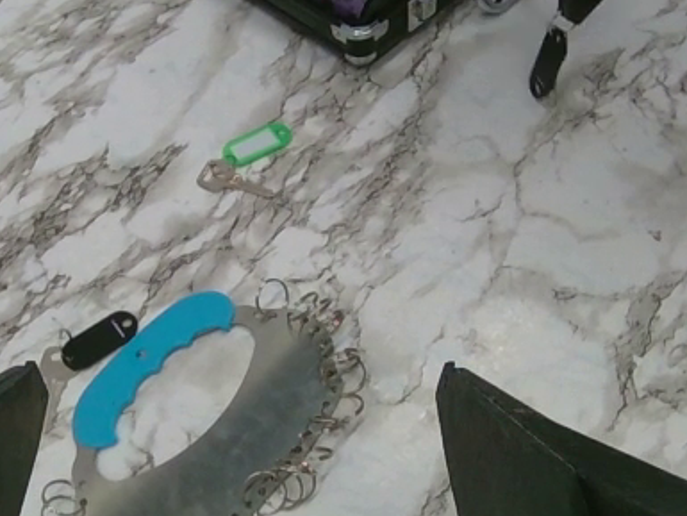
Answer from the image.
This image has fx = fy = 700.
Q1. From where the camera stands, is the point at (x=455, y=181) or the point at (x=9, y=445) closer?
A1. The point at (x=9, y=445)

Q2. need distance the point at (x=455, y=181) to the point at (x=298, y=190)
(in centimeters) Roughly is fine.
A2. 10 cm

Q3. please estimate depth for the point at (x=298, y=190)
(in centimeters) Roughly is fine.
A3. 45 cm

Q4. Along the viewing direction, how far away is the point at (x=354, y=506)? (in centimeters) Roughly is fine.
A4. 35 cm

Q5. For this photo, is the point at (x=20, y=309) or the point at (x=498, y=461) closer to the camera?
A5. The point at (x=498, y=461)

